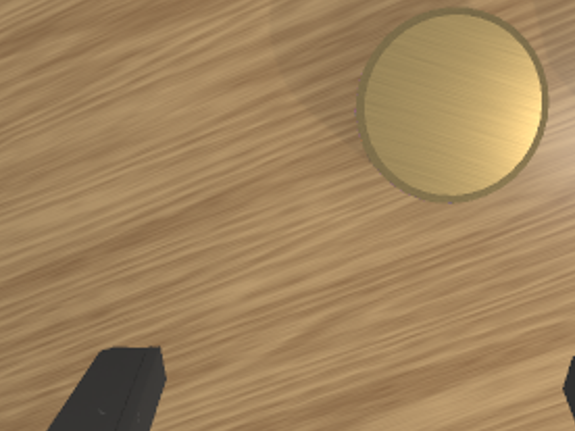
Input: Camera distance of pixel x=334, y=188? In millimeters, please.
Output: I'd say 326 mm.
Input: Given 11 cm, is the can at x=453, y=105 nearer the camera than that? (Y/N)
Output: N.
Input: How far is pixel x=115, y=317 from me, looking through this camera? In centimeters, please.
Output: Estimated at 34.9 cm.
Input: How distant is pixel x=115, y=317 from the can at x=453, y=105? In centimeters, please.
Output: Roughly 20.6 cm in a straight line.
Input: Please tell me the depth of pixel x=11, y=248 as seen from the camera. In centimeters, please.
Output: Estimated at 35.3 cm.
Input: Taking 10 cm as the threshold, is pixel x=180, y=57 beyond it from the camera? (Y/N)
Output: Y.
